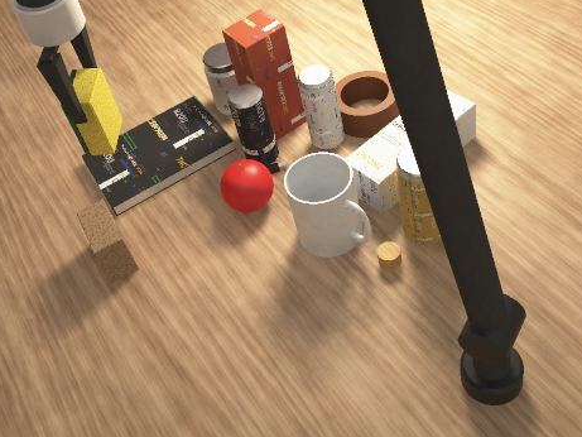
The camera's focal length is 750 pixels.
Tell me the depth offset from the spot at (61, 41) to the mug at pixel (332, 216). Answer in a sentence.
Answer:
The distance from the camera to the mug at pixel (332, 216) exceeds that to the spot at (61, 41) by 7 inches.
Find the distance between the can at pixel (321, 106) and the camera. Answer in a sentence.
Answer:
The can at pixel (321, 106) is at a depth of 43 inches.
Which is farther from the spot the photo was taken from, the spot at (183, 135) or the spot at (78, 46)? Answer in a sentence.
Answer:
From the camera's viewpoint, the farther of the spot at (183, 135) and the spot at (78, 46) is the spot at (183, 135).
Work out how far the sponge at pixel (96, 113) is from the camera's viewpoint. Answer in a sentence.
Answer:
From where the picture was taken, the sponge at pixel (96, 113) is about 34 inches away.
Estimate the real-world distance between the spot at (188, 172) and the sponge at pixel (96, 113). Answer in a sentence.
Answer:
From the spot at (188, 172) to the sponge at pixel (96, 113) it is 13 inches.
